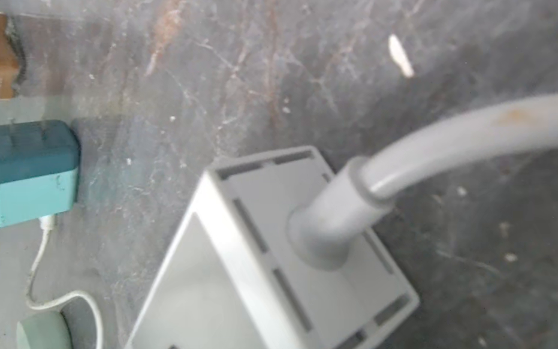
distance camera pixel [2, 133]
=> Approximately 0.243 m
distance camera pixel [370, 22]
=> Approximately 0.089 m
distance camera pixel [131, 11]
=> Approximately 0.184 m
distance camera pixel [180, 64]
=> Approximately 0.157 m
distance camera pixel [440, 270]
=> Approximately 0.086 m
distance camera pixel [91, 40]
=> Approximately 0.226 m
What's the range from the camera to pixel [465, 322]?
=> Approximately 0.083 m
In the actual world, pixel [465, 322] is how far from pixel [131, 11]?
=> Approximately 0.172 m
